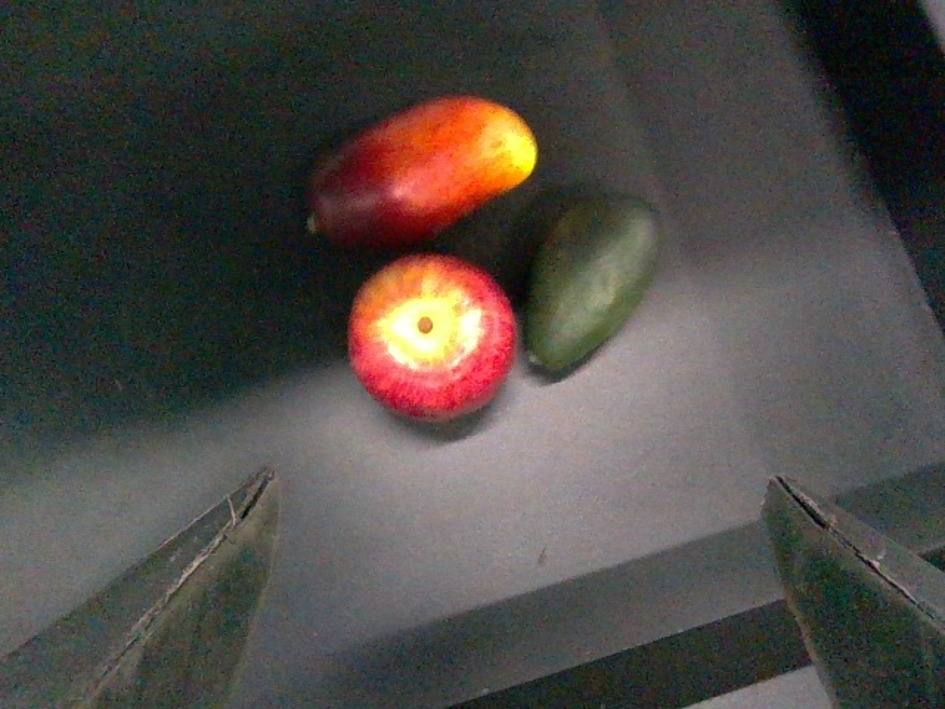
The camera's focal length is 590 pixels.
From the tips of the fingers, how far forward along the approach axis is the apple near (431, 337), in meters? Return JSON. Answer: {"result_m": 0.127}
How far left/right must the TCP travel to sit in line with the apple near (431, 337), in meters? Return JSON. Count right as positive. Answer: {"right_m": -0.024}
